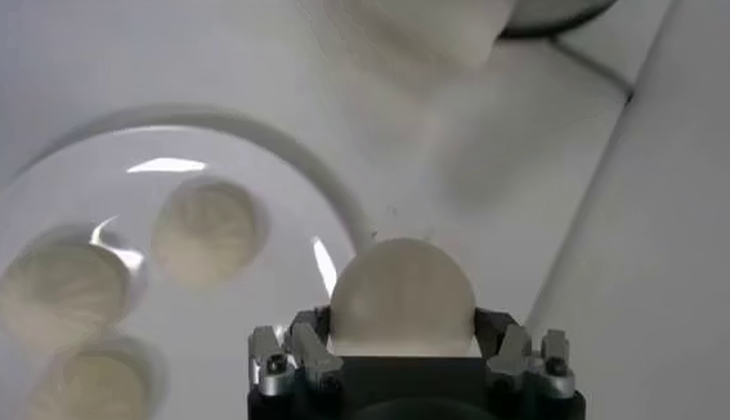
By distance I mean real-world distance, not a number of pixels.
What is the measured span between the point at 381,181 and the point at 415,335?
0.216 m

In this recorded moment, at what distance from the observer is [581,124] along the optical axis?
0.473 meters

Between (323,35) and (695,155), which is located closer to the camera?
(323,35)

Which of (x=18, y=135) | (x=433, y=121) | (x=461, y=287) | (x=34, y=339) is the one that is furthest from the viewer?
(x=433, y=121)

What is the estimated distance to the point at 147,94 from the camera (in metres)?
0.368

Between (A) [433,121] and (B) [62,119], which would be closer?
(B) [62,119]

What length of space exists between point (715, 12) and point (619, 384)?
0.426 m

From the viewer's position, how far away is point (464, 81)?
438mm

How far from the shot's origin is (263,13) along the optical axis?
0.392 m

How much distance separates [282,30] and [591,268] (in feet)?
1.305

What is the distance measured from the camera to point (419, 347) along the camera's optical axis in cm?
22.1

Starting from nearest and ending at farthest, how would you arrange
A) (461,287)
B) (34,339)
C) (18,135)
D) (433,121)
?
(461,287)
(34,339)
(18,135)
(433,121)

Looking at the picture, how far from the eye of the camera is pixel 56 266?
1.050ft

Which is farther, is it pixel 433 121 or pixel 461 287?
pixel 433 121

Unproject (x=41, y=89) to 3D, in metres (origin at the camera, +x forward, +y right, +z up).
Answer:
(0.350, -0.257, 0.095)

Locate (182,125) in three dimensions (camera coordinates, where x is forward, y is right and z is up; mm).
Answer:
(374, -157, 72)

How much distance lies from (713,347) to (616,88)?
0.996 ft

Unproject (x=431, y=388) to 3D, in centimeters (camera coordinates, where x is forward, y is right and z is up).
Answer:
(14.6, 2.3, -6.2)

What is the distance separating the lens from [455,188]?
43.5cm

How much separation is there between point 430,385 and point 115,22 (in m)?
0.382

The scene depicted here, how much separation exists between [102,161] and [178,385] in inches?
7.69

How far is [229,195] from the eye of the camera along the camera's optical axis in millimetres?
371

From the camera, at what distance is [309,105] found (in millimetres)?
401
